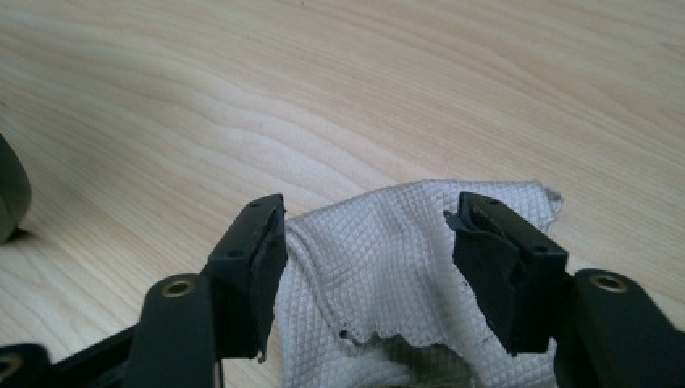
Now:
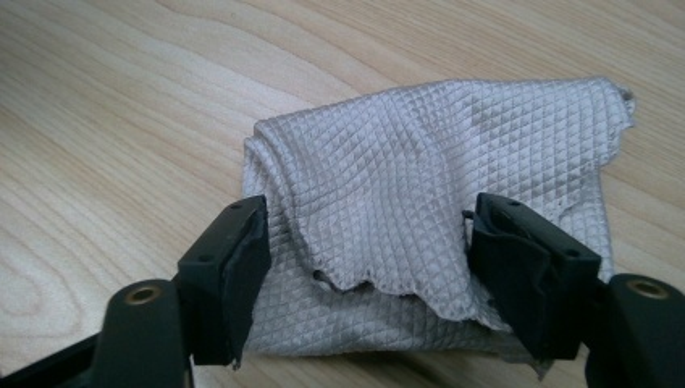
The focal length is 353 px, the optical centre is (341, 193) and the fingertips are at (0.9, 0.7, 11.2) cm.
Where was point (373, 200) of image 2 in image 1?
[378, 272]
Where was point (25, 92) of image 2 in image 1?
[110, 195]
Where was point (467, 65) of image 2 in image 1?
[444, 158]
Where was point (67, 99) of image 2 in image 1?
[139, 197]
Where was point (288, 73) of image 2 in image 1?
[305, 172]
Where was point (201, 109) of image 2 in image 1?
[238, 203]
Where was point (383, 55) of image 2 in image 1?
[378, 153]
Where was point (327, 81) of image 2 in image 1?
[335, 178]
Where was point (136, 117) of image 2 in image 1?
[189, 210]
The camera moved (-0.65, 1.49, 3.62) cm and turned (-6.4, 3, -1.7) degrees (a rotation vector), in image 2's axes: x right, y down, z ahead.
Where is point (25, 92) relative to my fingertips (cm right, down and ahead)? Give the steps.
In image 1: (110, 195)
Lens distortion: small
Without the rotation = (110, 195) rotated by (6.4, -3, 1.7) degrees = (82, 147)
Parallax in x = 82 − 25 = 57 px
Pixels from centre = 82 − 341 = -259 px
Depth = (focal length × move right − pixels from centre × move ahead) / parallax = (353 × (-0.65) − (-259) × 3.62) / 57 = (-229.45 − (-937.58)) / 57 = 708.13 / 57 = 12.4 cm
Right of the camera ≈ -11.3 cm
Down from the camera ≈ -3.6 cm
Offset = (right, down, depth) − fingertips = (-11.3, -3.6, 12.4) − (0.9, 0.7, 11.2) = (-12.2, -4.3, 1.2) cm
If I closed now, would that point be between the fingertips? no
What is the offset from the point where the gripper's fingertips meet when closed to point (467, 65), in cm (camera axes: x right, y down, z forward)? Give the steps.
In image 1: (444, 158)
Lens distortion: small
Without the rotation = (444, 158) rotated by (6.4, -3, 1.7) degrees = (427, 121)
Parallax in y = 121 − 65 = 56 px
Pixels from centre = 121 − 193 = -72 px
Depth = (focal length × move down − pixels from centre × move ahead) / parallax = (353 × 1.49 − (-72) × 3.62) / 56 = (525.97 − (-260.64)) / 56 = 786.61 / 56 = 14.0 cm
Right of the camera = (x − centre x) × depth / focal length = (467 − 341) × 14.0 / 353 = 5.0 cm
Down from the camera = (y − centre y) × depth / focal length = (65 − 193) × 14.0 / 353 = -5.1 cm
Offset = (right, down, depth) − fingertips = (5.0, -5.1, 14.0) − (0.9, 0.7, 11.2) = (4.1, -5.8, 2.8) cm
If I closed now, would that point be between the fingertips? no
